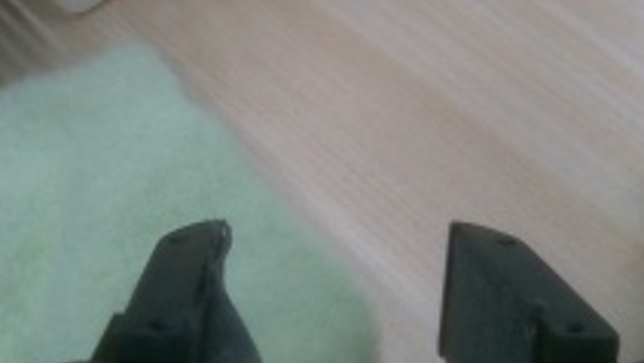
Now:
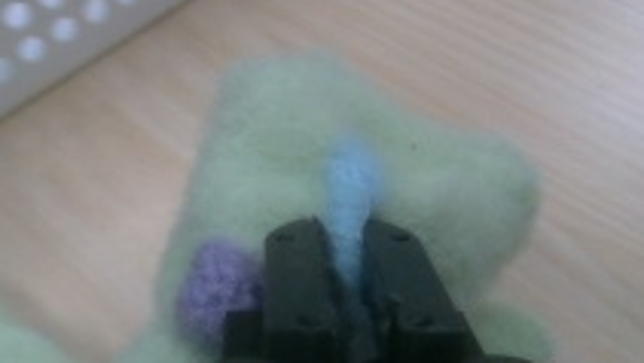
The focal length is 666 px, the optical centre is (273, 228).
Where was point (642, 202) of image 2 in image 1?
out of view
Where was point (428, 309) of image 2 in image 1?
on the gripper
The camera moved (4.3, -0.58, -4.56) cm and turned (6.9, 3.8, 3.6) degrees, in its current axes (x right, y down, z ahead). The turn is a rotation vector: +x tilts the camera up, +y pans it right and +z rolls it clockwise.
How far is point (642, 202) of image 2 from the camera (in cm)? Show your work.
Same point in image 1: out of view, so can't triangulate
Depth by eye ≈ 21.7 cm
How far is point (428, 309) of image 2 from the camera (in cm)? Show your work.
Same point in image 1: it moves with the camera, so can't triangulate
Depth by eye ≈ 7.5 cm
